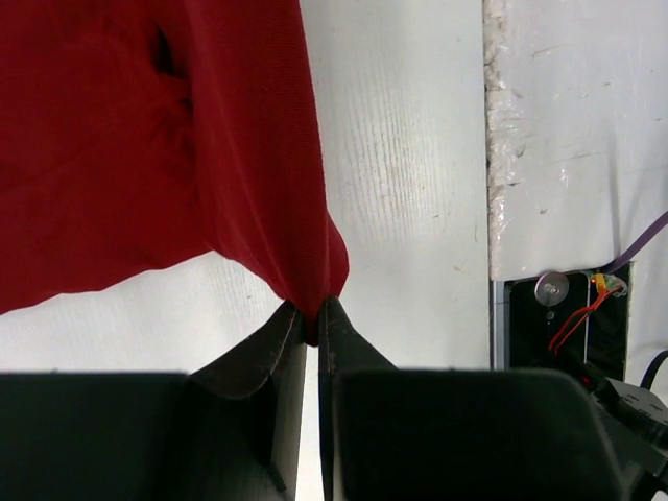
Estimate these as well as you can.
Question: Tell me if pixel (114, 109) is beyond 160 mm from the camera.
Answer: yes

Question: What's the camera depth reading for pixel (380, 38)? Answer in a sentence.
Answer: It's roughly 282 mm from the lens.

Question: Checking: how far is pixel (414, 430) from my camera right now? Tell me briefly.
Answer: Close to 33 mm.

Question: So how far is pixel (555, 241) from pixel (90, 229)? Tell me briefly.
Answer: Somewhere around 357 mm.

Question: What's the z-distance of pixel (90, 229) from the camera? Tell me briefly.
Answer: 284 mm from the camera.

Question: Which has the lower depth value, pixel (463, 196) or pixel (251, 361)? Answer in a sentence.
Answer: Pixel (251, 361) is nearer.

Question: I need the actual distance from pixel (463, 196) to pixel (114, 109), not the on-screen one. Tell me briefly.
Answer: Roughly 254 mm.

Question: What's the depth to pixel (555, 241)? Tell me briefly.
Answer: Depth: 332 mm.

